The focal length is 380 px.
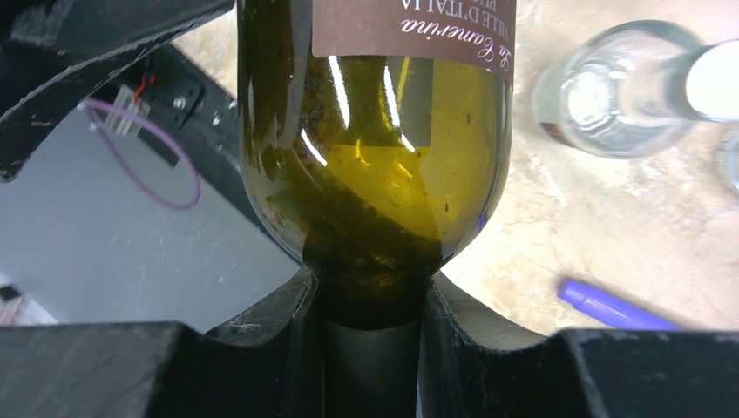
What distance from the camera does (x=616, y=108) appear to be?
0.794 feet

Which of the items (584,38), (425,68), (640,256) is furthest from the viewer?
(640,256)

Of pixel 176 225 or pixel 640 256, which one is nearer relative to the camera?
pixel 640 256

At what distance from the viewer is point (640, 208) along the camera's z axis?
39.4 centimetres

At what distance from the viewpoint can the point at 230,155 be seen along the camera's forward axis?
1.563 feet

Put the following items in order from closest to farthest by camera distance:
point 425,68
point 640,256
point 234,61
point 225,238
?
point 425,68
point 640,256
point 234,61
point 225,238

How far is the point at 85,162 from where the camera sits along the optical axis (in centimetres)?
53.1

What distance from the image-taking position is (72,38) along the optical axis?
14.6 centimetres

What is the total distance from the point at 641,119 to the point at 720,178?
224mm

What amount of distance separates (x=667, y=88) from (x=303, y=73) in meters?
0.20

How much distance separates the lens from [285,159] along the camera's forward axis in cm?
9.0

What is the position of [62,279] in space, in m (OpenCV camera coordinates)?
(-0.501, 0.105, 0.596)

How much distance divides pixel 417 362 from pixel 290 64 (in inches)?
3.51

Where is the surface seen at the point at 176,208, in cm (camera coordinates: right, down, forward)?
(-27.3, -0.8, 51.4)

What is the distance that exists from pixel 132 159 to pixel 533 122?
1.677 feet

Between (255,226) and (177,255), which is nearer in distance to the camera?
(255,226)

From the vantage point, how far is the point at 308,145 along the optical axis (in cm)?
8.6

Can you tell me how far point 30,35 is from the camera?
14.4cm

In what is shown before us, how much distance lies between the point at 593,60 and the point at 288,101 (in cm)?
25.4

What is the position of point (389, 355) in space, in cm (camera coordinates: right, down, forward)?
(0.4, 4.0, 10.6)

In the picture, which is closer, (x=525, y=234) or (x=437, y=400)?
(x=437, y=400)

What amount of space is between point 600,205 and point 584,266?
7.1 centimetres

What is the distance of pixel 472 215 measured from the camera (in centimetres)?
10.0
